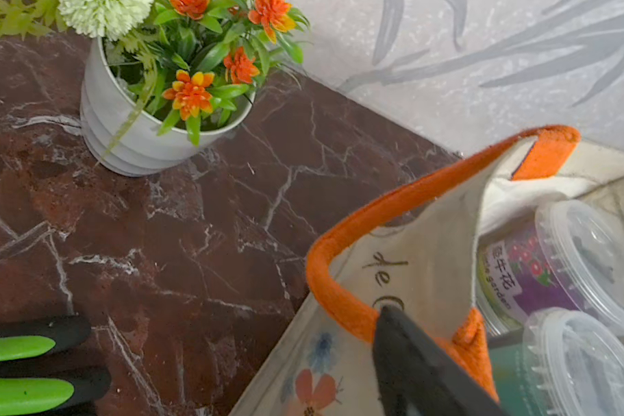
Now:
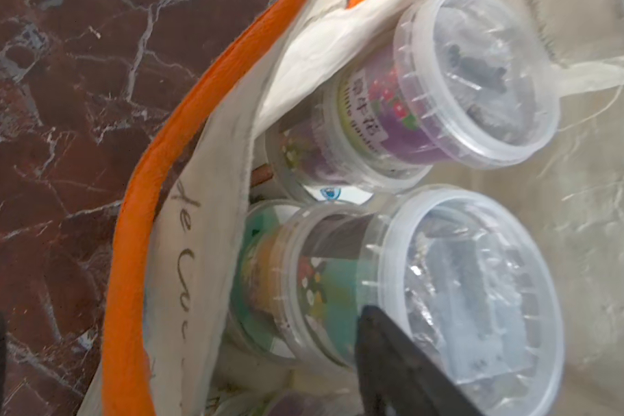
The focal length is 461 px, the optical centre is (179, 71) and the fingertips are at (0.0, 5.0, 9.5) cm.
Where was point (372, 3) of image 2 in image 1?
[523, 187]
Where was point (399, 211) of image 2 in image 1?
[547, 318]
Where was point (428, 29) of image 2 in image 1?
[561, 217]
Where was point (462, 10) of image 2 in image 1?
[580, 219]
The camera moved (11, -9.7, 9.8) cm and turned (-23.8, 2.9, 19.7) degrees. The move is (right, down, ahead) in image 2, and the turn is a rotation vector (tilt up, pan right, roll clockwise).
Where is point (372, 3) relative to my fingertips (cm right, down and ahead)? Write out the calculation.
Match in image 1: (523, 187)
Lens distortion: small, but non-square pixels can throw off triangulation
Depth ≈ 18.0 cm
Right of the camera ≈ 7.5 cm
Down from the camera ≈ -2.5 cm
From the fingertips = (right, down, depth) - fingertips = (7.5, -2.5, 18.0) - (0.0, 5.0, 9.5) = (7.5, -7.5, 8.5) cm
Between the fingers? no
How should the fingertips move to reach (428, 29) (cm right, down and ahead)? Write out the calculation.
Match in image 1: (561, 217)
Lens distortion: small, but non-square pixels can throw off triangulation
Depth ≈ 17.7 cm
Right of the camera = (x - centre x) · depth / focal length = (428 - 179) · 17.7 / 461 = 9.6 cm
Down from the camera = (y - centre y) · depth / focal length = (29 - 71) · 17.7 / 461 = -1.6 cm
From the fingertips = (right, down, depth) - fingertips = (9.6, -1.6, 17.7) - (0.0, 5.0, 9.5) = (9.6, -6.6, 8.2) cm
Between the fingers? no
